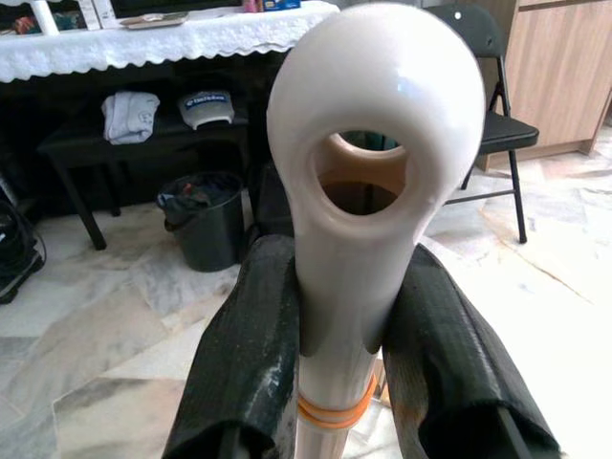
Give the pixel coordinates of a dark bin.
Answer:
[204, 214]

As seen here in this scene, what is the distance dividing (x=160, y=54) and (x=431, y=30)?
134.2 cm

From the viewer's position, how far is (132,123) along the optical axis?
3.981ft

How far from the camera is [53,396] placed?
96.1cm

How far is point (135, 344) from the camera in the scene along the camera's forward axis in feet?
3.499

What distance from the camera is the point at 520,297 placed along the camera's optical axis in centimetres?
110.4

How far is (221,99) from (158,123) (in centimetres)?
22.1

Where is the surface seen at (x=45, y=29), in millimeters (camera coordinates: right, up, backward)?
(-834, 624, -1209)

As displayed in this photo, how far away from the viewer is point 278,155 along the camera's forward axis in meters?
0.064

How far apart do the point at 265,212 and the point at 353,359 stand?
107.8 cm

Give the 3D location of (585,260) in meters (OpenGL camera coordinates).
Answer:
(0.865, -0.104, -1.210)

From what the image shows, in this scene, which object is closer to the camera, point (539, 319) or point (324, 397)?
point (324, 397)

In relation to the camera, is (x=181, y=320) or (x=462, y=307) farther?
(x=181, y=320)

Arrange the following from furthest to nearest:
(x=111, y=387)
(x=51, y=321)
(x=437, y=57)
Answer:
(x=51, y=321) → (x=111, y=387) → (x=437, y=57)

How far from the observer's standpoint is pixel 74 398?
37.46 inches

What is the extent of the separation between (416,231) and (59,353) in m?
1.277

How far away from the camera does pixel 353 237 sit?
6.1cm

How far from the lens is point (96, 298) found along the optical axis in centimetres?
122.9
